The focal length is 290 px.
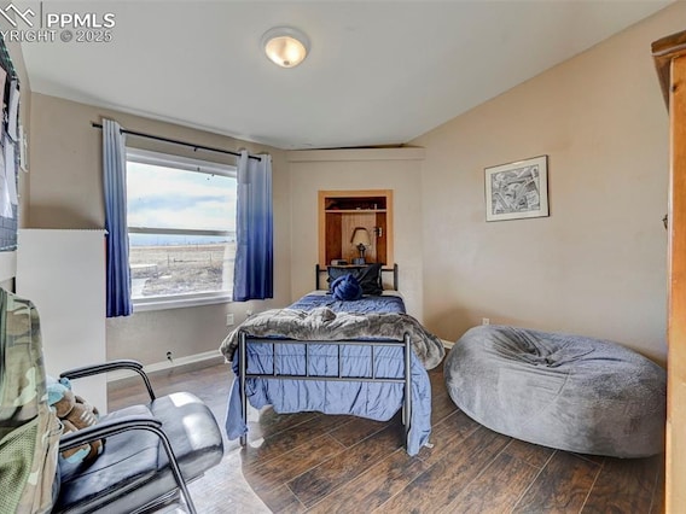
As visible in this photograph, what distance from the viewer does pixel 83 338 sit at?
6.26 ft

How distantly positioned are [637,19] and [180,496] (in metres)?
3.69

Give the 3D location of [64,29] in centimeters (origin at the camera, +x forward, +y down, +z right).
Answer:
(184, -139, -170)

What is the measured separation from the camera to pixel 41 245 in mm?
1832

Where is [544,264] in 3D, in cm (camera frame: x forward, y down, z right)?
(255, 7, 179)

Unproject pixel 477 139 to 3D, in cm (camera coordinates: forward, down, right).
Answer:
(305, -124, 142)

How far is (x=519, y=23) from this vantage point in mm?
1956

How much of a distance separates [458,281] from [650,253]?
158cm

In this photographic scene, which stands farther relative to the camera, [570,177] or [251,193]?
[251,193]

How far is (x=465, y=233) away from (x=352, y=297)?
144cm

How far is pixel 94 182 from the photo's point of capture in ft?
8.47

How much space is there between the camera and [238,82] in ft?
7.91

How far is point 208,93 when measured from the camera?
2.51 meters

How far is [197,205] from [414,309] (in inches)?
111

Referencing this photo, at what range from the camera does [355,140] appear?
11.9ft

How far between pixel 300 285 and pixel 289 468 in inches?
96.4

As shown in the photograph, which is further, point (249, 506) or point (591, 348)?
point (591, 348)

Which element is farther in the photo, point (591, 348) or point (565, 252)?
point (565, 252)

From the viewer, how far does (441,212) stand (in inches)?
137

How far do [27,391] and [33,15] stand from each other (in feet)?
7.47

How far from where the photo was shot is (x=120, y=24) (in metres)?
1.82

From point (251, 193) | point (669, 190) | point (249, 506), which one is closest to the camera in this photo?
point (669, 190)

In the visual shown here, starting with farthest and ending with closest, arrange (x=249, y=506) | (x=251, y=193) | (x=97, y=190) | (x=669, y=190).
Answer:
(x=251, y=193), (x=97, y=190), (x=249, y=506), (x=669, y=190)
